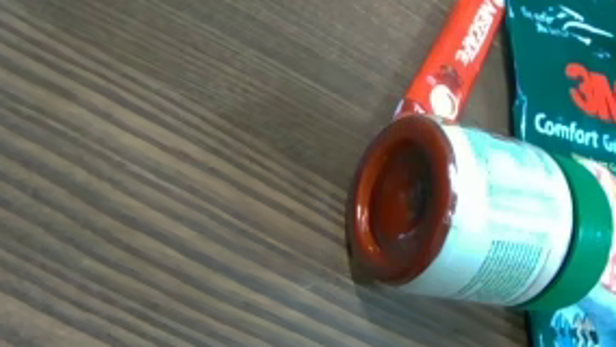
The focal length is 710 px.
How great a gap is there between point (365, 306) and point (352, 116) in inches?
3.17

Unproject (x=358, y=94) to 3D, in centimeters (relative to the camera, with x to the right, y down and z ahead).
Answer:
(2.3, -3.5, 30.8)

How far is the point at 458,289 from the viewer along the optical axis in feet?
0.824

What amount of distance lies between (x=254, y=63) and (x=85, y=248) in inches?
3.95

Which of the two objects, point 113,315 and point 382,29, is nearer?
point 113,315

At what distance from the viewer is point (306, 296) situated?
26.7 cm

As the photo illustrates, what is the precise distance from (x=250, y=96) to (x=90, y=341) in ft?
0.358

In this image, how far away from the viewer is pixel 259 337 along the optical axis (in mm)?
253

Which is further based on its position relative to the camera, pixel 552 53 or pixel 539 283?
pixel 552 53

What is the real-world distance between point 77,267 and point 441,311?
15.1 cm

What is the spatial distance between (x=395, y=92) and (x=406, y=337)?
10.9 cm

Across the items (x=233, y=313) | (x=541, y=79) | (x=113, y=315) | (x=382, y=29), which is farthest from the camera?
(x=541, y=79)

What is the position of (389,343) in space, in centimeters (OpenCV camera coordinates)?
(3.2, 6.7, 28.1)

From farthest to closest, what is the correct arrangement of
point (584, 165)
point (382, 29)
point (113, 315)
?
point (382, 29)
point (584, 165)
point (113, 315)

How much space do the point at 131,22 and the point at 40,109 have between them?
0.049 metres

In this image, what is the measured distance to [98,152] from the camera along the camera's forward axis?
240 mm

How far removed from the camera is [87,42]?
0.249 m

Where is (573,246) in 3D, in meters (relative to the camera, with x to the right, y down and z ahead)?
(0.098, 0.027, 0.258)

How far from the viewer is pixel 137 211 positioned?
24.2 cm

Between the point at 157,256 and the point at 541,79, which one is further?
the point at 541,79

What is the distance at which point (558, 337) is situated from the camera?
0.318 metres

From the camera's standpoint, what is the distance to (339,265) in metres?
0.278

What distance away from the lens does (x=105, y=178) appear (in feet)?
0.784
